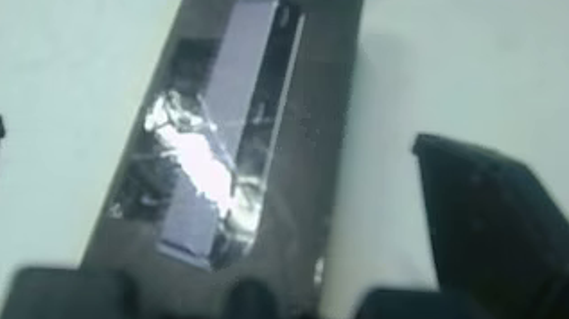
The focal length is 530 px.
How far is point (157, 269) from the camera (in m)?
0.12
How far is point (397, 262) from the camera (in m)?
0.14
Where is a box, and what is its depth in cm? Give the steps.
Location: (221, 196)
Opposite edges: (136, 128), (338, 159)
Size in pixels = √((338 − 136)² + (159 − 128)²) = 204 px
Actual size ≈ 5.1 cm
Depth = focal length × actual size ÷ size in pixels = 530 × 5.1 ÷ 204 = 13.2 cm
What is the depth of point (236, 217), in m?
0.12
